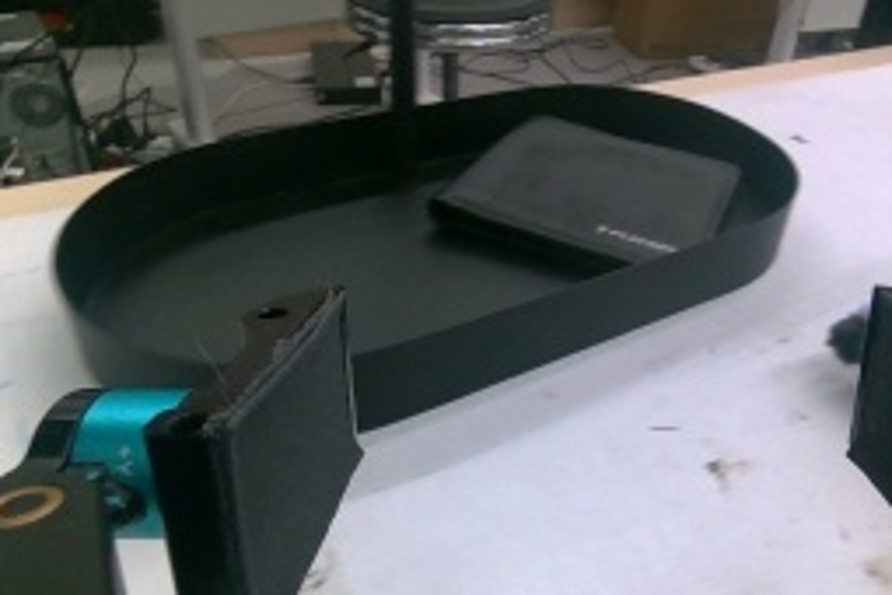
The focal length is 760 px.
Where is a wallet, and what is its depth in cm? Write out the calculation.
Location: (578, 194)
Edges: (469, 165), (713, 228)
Span in pixels = sqrt((713 - 469)^2 + (228 - 165)^2) = 252 px
Physical span ≈ 10.7 cm
Depth = focal length * physical span / span in pixels = 760 * 10.7 / 252 = 32.3 cm
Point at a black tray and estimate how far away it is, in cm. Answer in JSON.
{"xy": [274, 215], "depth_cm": 31.6}
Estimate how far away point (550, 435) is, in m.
0.23
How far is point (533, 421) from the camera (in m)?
0.23
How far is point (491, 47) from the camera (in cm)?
107.2
